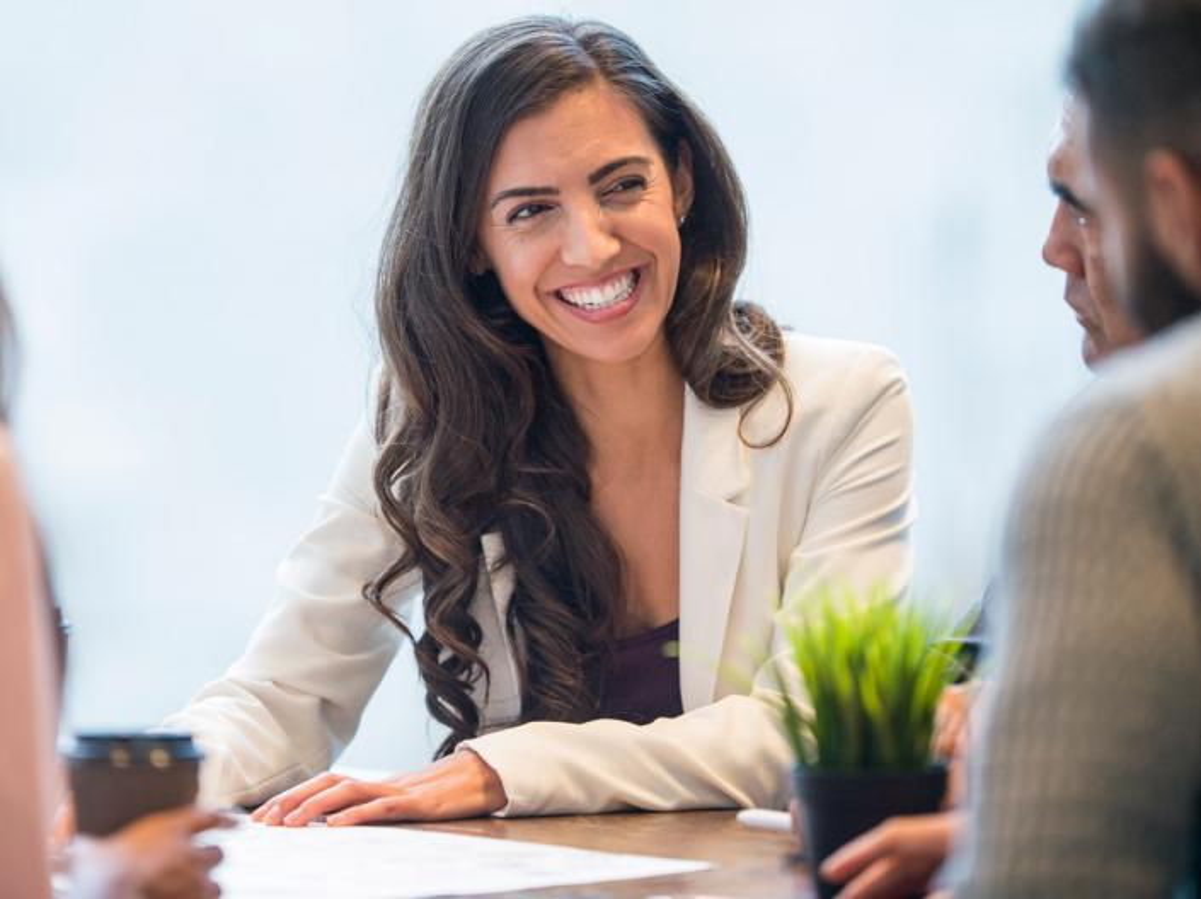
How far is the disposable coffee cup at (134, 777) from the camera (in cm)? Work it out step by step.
Opposite edges: (67, 784), (199, 784)
Real size ≈ 6.8 cm
Size in pixels = 199 - 67 = 132 px
Focal length ≈ 3740 px
Depth = focal length × real size / size in pixels = 3740 × 6.8 / 132 = 192.7 cm
